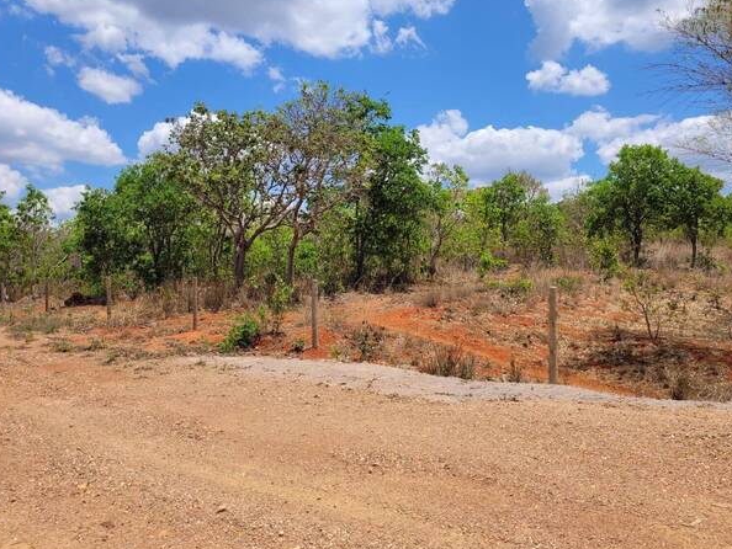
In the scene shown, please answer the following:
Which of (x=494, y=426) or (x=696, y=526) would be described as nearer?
(x=696, y=526)

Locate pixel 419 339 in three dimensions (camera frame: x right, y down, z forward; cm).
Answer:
(113, 136, 1253)

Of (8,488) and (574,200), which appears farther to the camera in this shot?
(574,200)

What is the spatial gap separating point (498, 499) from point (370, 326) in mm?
8751

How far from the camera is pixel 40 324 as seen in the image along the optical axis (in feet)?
51.5

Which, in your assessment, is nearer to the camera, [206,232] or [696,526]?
[696,526]

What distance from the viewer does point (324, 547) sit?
384 centimetres

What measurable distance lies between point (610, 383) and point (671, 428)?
17.1 feet

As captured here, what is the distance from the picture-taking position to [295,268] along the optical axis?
72.8 ft

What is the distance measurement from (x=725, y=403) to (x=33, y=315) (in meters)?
18.6

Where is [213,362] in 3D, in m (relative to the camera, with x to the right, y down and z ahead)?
(-2.67, 1.54, 10.39)

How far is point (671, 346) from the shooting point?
12.3 meters

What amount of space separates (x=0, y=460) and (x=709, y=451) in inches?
255

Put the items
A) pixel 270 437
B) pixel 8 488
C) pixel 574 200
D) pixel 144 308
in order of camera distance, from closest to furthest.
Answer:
1. pixel 8 488
2. pixel 270 437
3. pixel 144 308
4. pixel 574 200

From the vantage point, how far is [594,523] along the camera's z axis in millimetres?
4071

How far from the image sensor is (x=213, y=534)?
4.02 metres

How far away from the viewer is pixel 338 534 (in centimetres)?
399

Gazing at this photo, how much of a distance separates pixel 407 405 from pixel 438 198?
15.4 metres

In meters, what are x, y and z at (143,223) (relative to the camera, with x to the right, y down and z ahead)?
(-8.45, -1.95, 22.42)

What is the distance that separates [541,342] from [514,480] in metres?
8.97

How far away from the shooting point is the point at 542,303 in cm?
1643

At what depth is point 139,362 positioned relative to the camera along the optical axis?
1050 centimetres

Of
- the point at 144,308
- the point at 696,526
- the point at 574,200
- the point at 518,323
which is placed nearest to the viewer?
the point at 696,526
